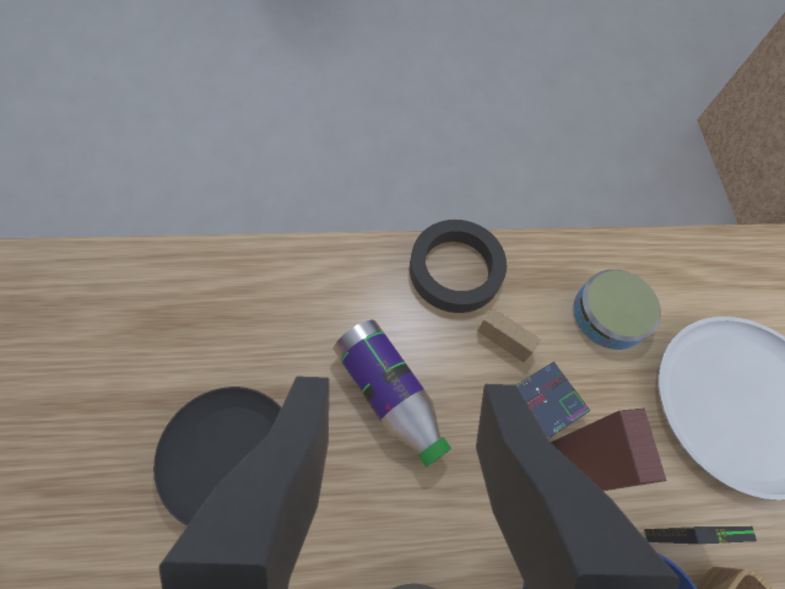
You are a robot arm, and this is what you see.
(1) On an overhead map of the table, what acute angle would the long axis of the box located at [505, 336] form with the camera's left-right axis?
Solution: 36°
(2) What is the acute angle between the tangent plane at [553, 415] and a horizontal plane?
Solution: 0°
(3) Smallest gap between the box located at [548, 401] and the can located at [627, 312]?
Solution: 5.8 centimeters
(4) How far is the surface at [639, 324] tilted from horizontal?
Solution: 0°
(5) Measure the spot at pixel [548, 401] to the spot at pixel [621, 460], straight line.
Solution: 13.7 centimeters
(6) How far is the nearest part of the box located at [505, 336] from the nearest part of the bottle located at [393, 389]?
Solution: 9.3 centimeters
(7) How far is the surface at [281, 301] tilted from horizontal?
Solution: 0°
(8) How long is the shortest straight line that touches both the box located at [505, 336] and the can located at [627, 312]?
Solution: 6.1 centimeters
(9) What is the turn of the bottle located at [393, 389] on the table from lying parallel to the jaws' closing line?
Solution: 54°
